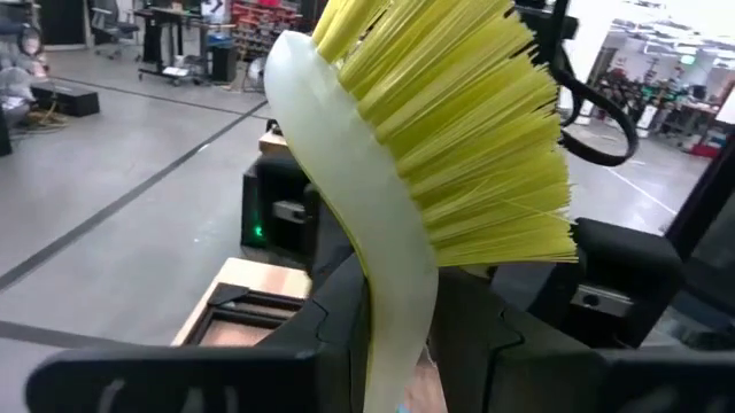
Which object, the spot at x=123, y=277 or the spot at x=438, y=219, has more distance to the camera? The spot at x=123, y=277 is farther.
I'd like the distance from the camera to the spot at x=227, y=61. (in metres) The camera is 5.35m from the spot at x=227, y=61.
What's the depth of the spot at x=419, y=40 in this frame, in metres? Estimated at 0.08m.
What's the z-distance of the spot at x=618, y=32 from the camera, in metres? Maybe 4.38m.
